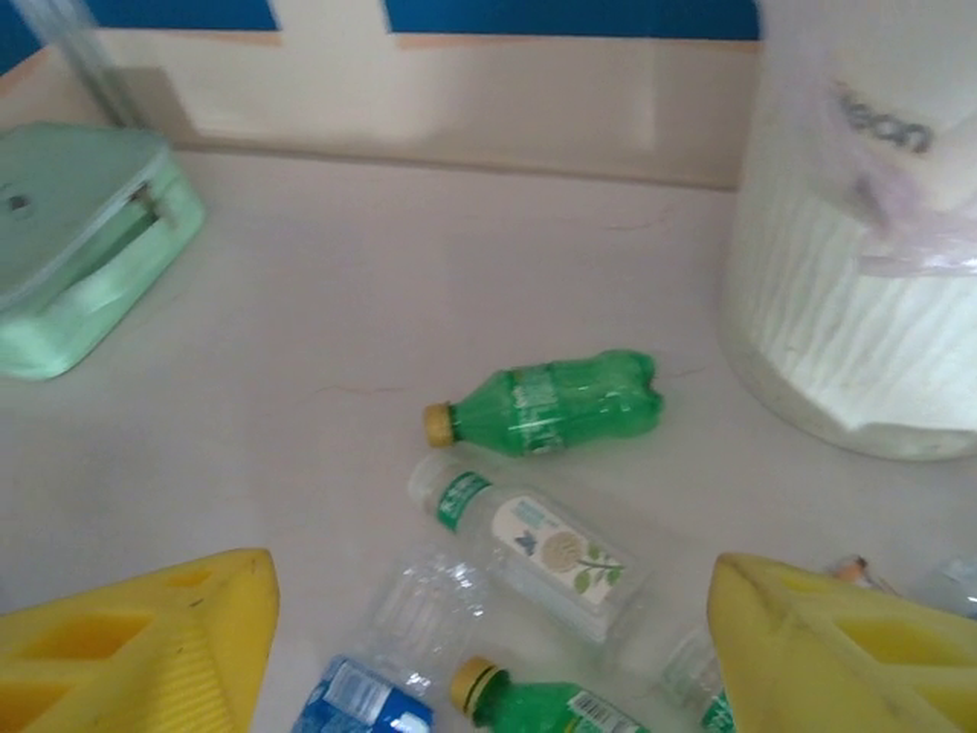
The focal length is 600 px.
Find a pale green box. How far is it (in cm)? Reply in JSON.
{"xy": [99, 209], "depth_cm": 52.8}
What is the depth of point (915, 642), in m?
0.07
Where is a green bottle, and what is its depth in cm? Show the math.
Location: (554, 405)
Edges: (426, 430), (651, 387)
Apparent size = √((651 - 426)² + (430 - 387)²) = 229 px
Physical size ≈ 15.2 cm
Distance from the camera = focal length · physical size / apparent size = 600 · 15.2 / 229 = 39.8 cm
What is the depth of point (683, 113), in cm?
55.7
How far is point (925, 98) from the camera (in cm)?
21.7
